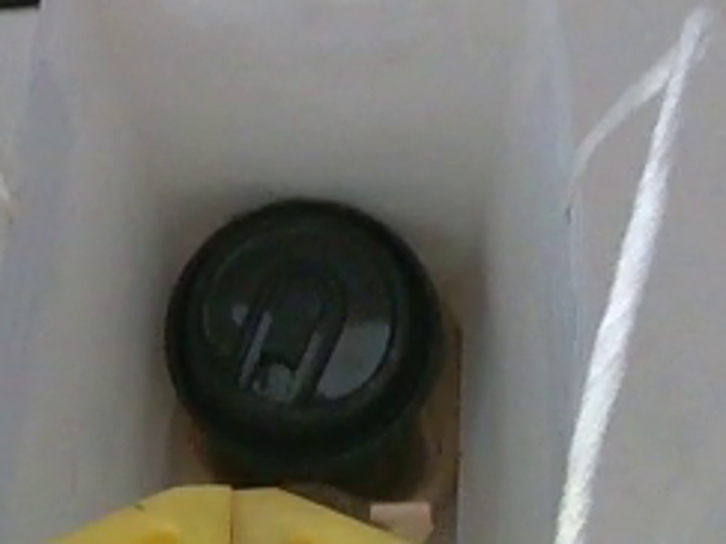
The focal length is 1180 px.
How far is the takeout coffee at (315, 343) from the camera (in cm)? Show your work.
True span: about 8.7 cm
Opposite edges: (167, 329), (440, 356)
Span in pixels = sqrt((440 - 167)^2 + (356 - 329)^2) = 274 px
Depth = focal length * true span / span in pixels = 1180 * 8.7 / 274 = 37.5 cm
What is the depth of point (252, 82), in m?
0.327
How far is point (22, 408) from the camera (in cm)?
27.3
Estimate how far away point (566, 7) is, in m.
0.555
